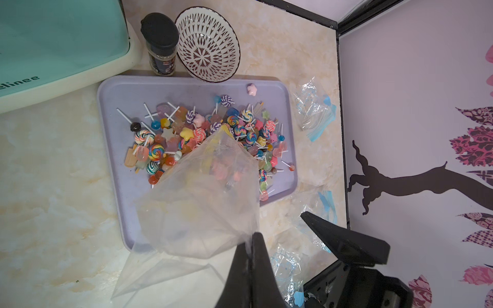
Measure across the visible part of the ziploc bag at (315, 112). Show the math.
Physical size ~ 12.6 cm
Edge pixels: (297, 87), (325, 127)
Size in pixels = sqrt((325 - 297)**2 + (127 - 87)**2) = 49 px
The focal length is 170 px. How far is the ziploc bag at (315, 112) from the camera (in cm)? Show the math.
Depth = focal length * physical size / size in pixels = 170 * 12.6 / 49 = 43.7 cm
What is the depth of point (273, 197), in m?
0.424
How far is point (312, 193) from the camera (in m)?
0.500
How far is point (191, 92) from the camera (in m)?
0.330
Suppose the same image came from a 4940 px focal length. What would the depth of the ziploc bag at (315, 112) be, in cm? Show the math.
Depth = focal length * physical size / size in pixels = 4940 * 12.6 / 49 = 1270.3 cm
